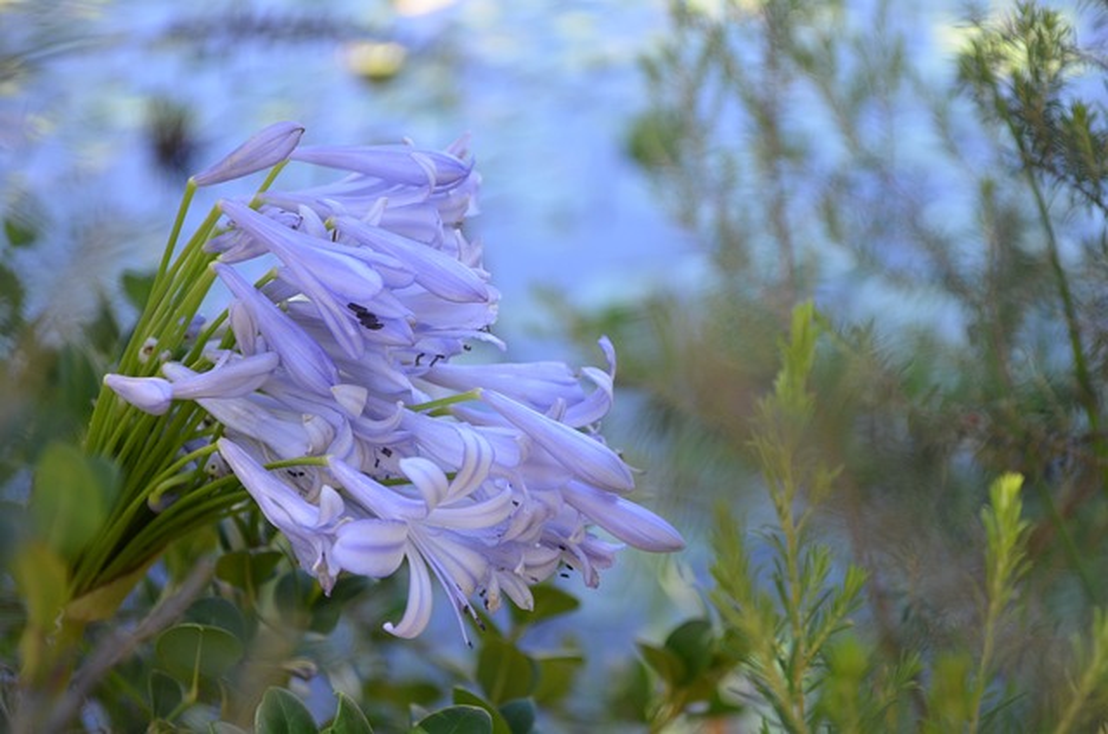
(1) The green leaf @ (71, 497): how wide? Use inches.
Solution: around 0.7 inches
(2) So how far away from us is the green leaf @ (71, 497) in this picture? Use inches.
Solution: around 19.8 inches
